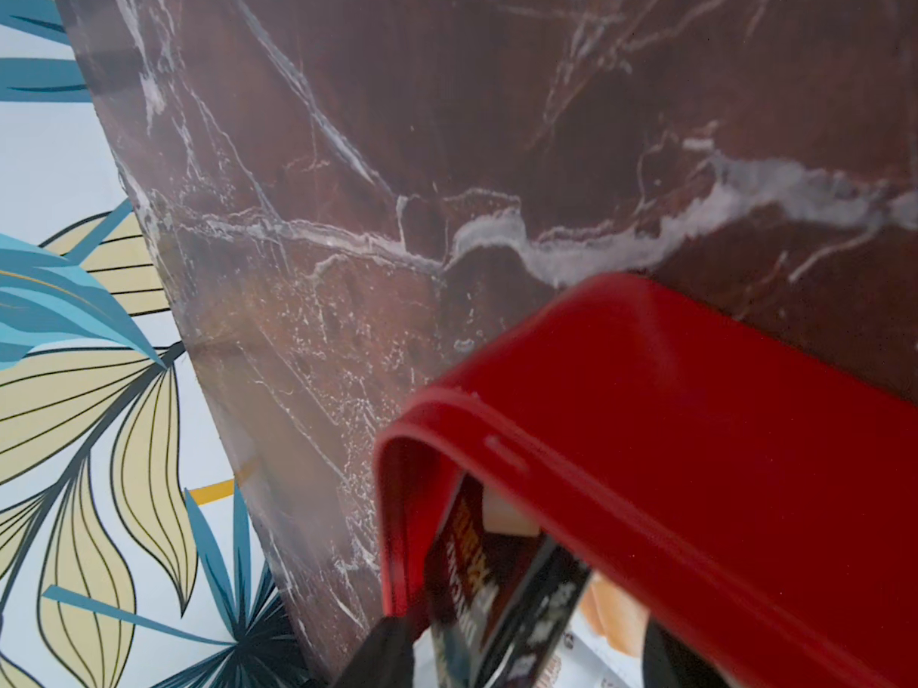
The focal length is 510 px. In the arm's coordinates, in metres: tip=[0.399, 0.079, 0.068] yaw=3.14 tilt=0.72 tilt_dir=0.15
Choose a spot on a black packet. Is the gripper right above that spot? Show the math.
Black packet: pixel (502, 612)
Spot straight below the gripper: (527, 641)
Gap right in the image ≈ -0.006 m
Gap up in the image ≈ 0.003 m
Image right, in the arm's axes = (cos(yaw), sin(yaw)) = (cos(3.14), sin(3.14)) = (-1.000, 0.002)
Image up, in the arm's axes = (-sin(yaw), cos(yaw)) = (-0.002, -1.000)
Move = gap right × image right + gap up × image up = -0.006 × (-1.000, 0.002) + 0.003 × (-0.002, -1.000) = (0.006, -0.003) m
New position = tip + move = (0.399, 0.079) + (0.006, -0.003) = (0.405, 0.076) m
Length of the move = √(0.006² + (-0.003)²) = 0.007 m
Lined up (within 0.02 m)? 0.007 < 0.02, so yes
